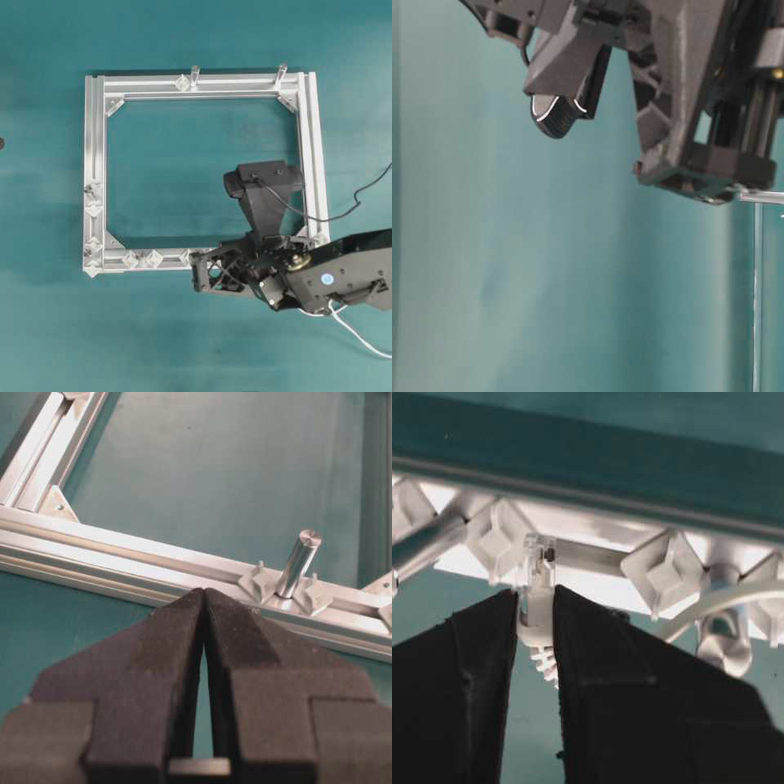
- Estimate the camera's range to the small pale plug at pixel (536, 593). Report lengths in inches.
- ~6.2 inches.
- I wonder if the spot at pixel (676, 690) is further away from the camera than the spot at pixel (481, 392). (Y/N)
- N.
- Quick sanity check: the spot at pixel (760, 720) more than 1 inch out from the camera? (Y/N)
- Y.
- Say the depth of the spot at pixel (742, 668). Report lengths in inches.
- ~5.9 inches.
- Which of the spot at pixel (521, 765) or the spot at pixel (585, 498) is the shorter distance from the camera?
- The spot at pixel (585, 498).
